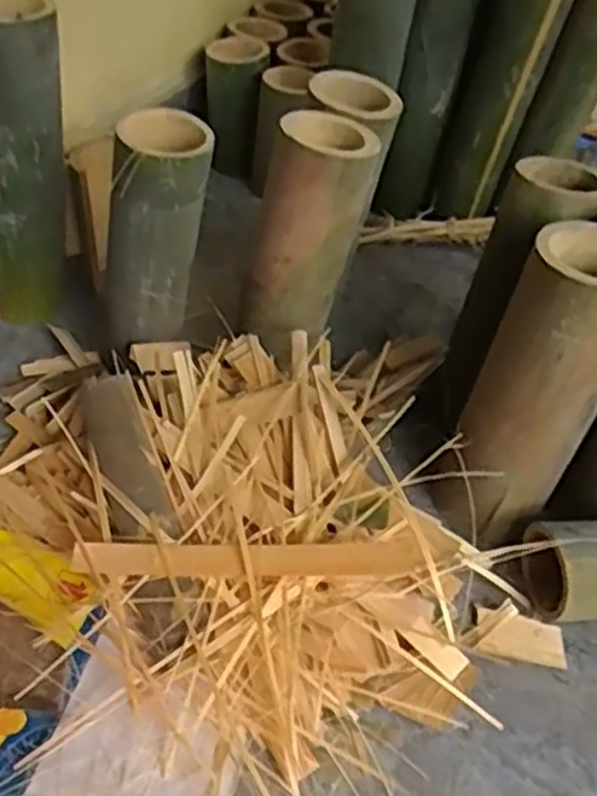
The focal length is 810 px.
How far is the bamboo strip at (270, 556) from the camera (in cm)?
63.9
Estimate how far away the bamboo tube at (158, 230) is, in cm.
76.9
